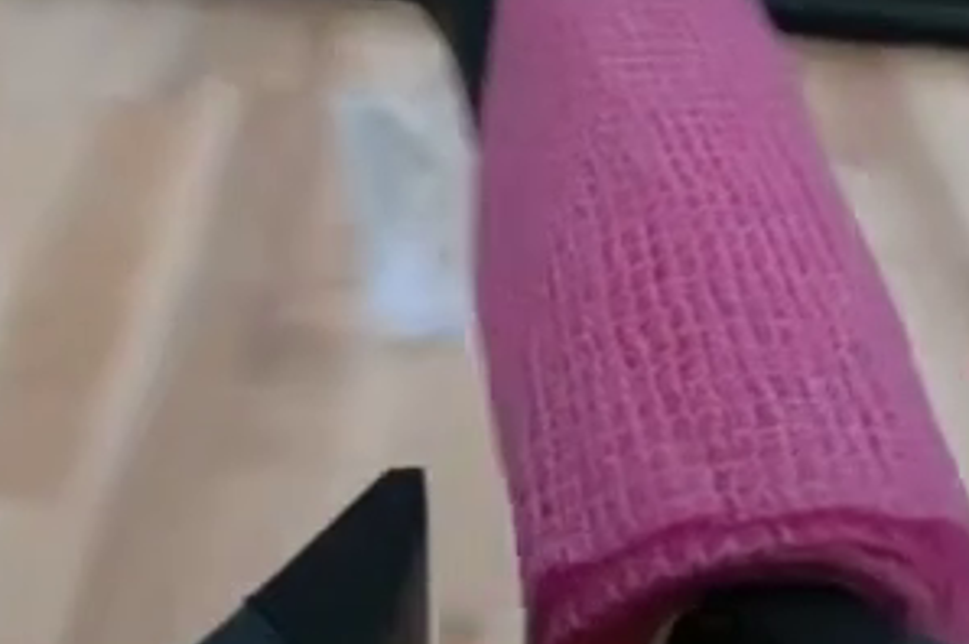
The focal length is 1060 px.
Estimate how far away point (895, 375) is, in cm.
8.4
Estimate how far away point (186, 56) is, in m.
0.52
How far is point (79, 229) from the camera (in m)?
0.42
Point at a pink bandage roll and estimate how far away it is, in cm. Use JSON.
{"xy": [716, 430], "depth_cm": 7.8}
